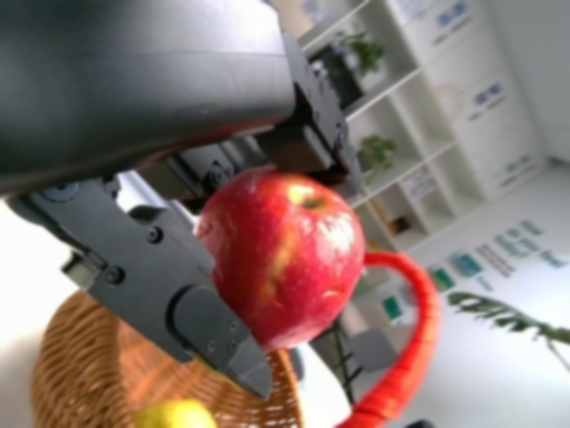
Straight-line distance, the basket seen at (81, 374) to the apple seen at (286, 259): 0.11 m.
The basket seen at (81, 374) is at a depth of 0.15 m.
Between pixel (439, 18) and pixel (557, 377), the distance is 2.68 m.
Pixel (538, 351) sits 2.18 m from the camera.
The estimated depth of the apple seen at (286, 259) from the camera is 0.12 m.
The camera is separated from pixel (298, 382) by 0.52 m.
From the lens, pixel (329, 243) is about 0.12 m away.
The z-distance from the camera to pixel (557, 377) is 2.03 m.
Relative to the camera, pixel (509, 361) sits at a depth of 2.24 m.
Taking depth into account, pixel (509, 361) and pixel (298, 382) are 2.32 m apart.
